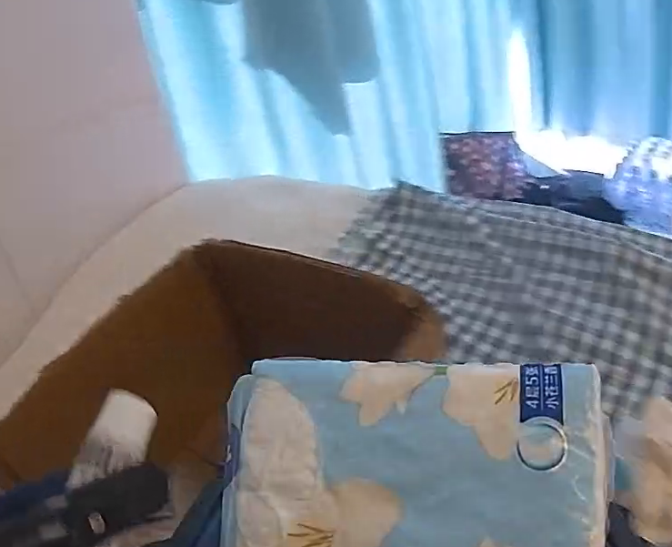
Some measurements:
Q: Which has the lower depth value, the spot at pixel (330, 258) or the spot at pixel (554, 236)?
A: spot at pixel (554, 236)
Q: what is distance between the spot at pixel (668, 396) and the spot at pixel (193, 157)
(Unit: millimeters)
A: 892
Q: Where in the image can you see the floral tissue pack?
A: (420, 492)
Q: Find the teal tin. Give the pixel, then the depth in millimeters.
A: Not in view
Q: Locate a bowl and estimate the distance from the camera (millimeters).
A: Not in frame
